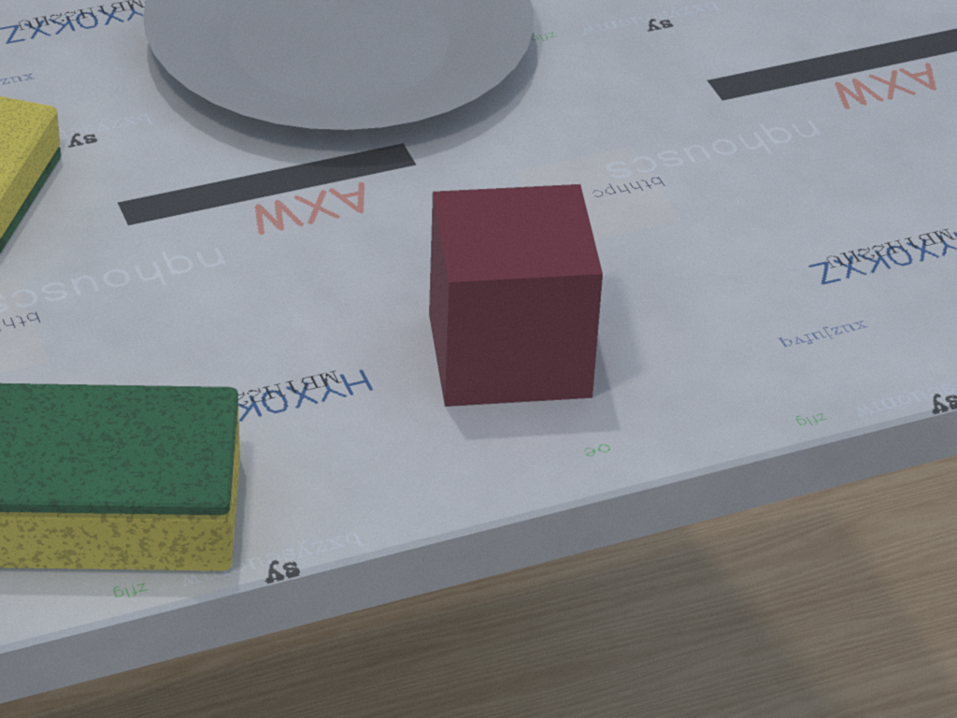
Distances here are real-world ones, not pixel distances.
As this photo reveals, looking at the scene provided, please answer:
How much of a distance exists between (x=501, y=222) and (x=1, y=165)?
0.734 feet

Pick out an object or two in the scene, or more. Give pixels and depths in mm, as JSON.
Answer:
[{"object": "block", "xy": [514, 294], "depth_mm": 1049}]

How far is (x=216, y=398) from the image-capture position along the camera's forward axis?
1.029 meters

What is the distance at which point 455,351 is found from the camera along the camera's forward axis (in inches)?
41.88

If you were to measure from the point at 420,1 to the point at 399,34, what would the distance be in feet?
0.095

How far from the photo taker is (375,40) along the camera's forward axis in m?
1.263

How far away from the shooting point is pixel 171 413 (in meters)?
1.022

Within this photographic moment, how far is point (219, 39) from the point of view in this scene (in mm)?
1256

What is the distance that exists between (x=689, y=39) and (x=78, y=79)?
28.4 cm

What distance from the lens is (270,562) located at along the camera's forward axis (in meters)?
1.015

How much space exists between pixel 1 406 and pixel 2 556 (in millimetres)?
58

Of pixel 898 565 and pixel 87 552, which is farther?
pixel 898 565

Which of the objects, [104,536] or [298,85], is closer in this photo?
[104,536]

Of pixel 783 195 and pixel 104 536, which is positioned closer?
pixel 104 536

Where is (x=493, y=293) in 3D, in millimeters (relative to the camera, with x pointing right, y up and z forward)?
(6, 25, 1047)

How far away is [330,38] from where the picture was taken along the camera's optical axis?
4.144ft

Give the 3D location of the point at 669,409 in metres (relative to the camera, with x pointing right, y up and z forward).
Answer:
(0.076, -0.020, 1.086)

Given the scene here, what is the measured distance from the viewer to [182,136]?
3.970ft
